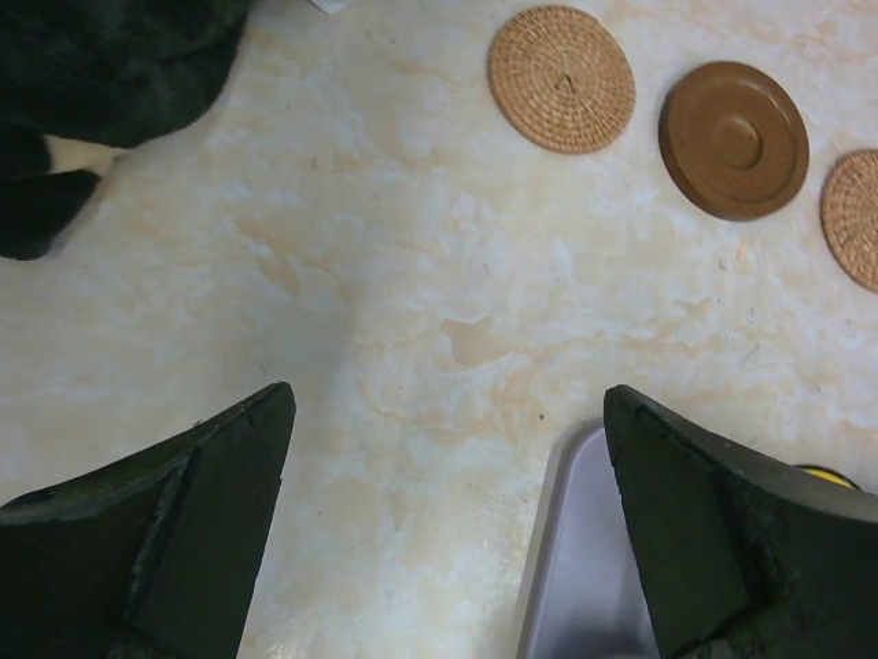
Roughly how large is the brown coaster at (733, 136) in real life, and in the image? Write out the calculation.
Real span ≈ 10.6 cm
Opposite edges: (697, 68), (769, 212)
Span in pixels = √((769 − 697)² + (212 − 68)²) = 161 px
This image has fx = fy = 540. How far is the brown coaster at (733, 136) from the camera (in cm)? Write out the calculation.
Distance = focal length × real span ÷ span in pixels = 540 × 10.6 ÷ 161 = 35.6 cm
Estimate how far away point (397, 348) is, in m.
0.296
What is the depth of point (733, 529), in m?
0.082
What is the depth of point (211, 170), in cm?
28.7
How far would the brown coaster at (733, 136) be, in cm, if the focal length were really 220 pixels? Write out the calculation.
Distance = focal length × real span ÷ span in pixels = 220 × 10.6 ÷ 161 = 14.5 cm
